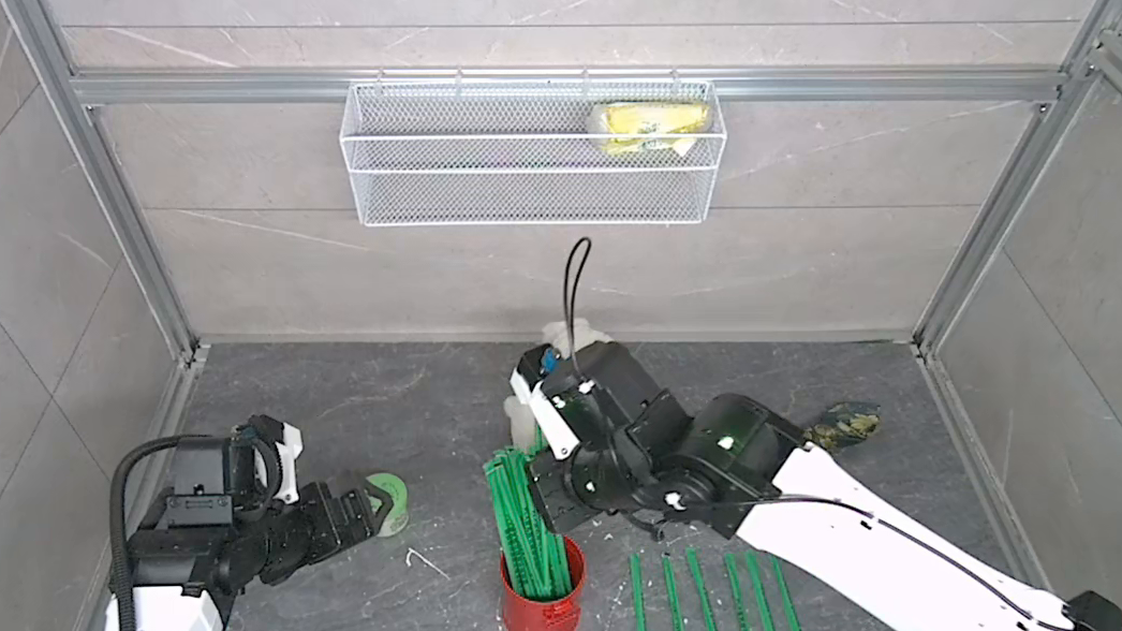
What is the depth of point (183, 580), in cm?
52.8
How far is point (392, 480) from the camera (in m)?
1.002
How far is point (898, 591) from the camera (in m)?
0.458
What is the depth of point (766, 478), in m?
0.479
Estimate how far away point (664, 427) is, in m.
0.541
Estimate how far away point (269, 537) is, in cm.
65.9
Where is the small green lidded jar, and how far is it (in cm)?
(390, 484), 100.3 cm
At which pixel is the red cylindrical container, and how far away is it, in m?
(541, 624), 0.853 m
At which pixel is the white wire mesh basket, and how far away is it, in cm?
(638, 151), 90.8 cm
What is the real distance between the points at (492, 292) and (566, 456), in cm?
61.5
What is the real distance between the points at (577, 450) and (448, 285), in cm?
63.0
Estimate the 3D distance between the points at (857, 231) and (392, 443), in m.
0.728
